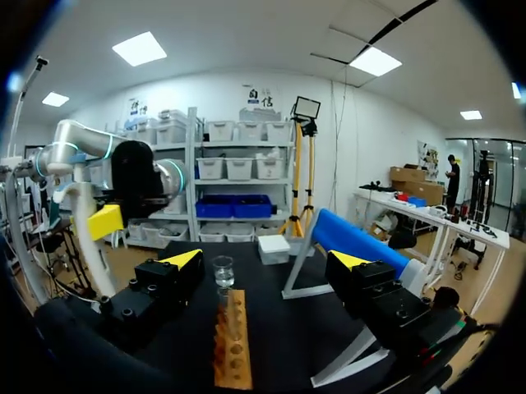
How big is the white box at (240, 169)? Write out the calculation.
Physical size: about 25.6 cm
Endpoints: (227, 169), (251, 169)
Size in the image = 251 - 227 = 24 px
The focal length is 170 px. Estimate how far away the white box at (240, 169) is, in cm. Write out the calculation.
Depth = focal length * physical size / size in the image = 170 * 25.6 / 24 = 181.3 cm
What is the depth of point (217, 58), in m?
1.789
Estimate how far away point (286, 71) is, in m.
2.231
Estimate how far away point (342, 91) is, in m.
2.395
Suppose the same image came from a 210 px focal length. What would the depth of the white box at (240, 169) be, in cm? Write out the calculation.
Depth = focal length * physical size / size in the image = 210 * 25.6 / 24 = 224.0 cm
